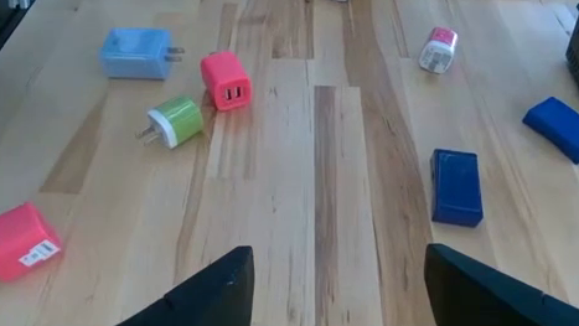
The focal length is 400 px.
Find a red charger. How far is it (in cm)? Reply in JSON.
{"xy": [225, 77], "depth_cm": 34.3}
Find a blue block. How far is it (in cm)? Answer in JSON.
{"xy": [553, 118], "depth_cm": 35.5}
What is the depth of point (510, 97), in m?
0.392
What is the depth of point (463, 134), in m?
0.361
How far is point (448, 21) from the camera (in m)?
0.461
